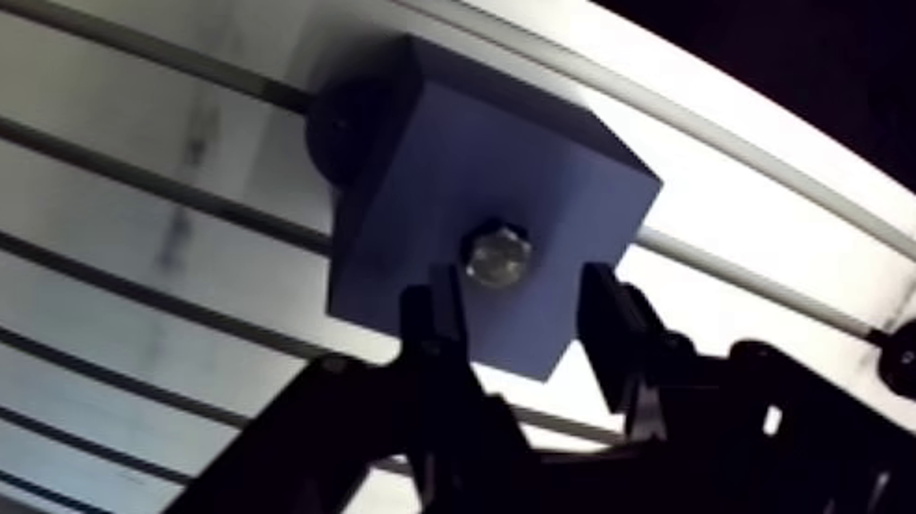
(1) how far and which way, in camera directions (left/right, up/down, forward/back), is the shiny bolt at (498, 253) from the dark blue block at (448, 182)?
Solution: Right 0.6 inches; down 0.7 inches; forward 0.2 inches
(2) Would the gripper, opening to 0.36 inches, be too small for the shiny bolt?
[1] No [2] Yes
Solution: 2
